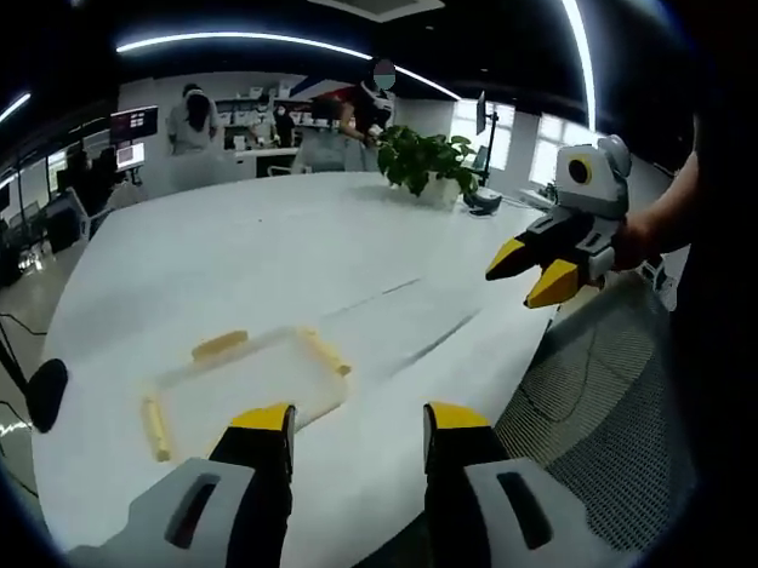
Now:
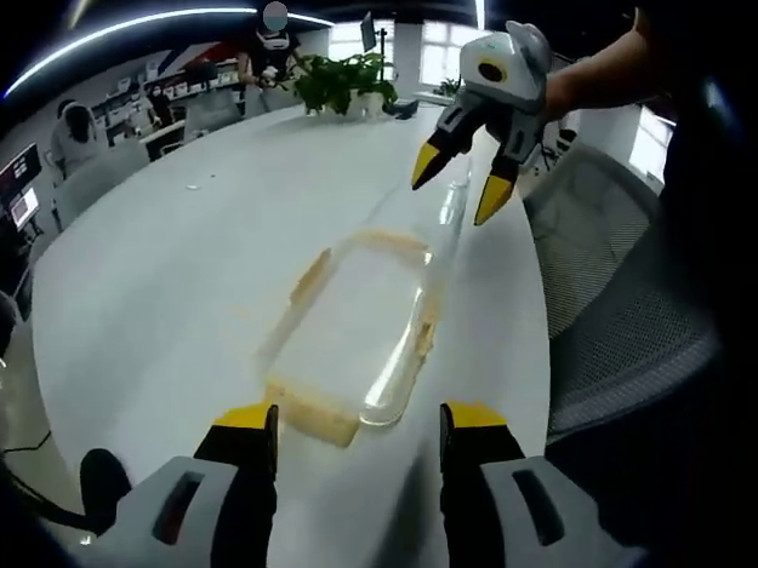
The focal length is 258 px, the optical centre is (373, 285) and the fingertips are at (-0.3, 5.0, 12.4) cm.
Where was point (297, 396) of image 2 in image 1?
[160, 417]
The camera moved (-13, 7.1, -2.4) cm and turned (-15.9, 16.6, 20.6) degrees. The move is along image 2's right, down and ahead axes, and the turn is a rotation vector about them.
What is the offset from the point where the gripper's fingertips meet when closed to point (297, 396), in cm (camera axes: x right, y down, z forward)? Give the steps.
Match in image 1: (160, 417)
Lens distortion: too large to triangulate
Depth by eye ≈ 15.4 cm
Right of the camera ≈ -5.0 cm
Down from the camera ≈ 7.3 cm
Offset = (right, down, depth) - fingertips = (-5.0, 7.3, 15.4) - (-0.3, 5.0, 12.4) = (-4.7, 2.3, 3.0) cm
Would closing now pinch that exact spot? no
